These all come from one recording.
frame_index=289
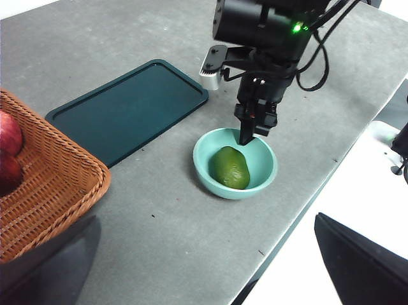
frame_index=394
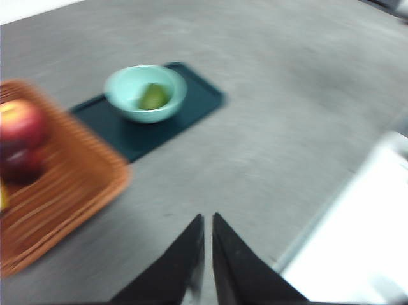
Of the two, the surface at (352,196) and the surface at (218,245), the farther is the surface at (352,196).
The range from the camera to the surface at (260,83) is 0.62 metres.
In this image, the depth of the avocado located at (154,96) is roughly 0.51 metres.
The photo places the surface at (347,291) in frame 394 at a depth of 0.38 metres.
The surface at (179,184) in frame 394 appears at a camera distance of 0.45 metres.
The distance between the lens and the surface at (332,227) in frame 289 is 0.11 metres.
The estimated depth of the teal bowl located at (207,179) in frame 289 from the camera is 0.41 metres.
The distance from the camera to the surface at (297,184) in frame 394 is 0.47 metres.
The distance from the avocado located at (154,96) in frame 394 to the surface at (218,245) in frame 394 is 0.44 metres.
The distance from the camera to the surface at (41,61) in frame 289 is 0.60 metres.
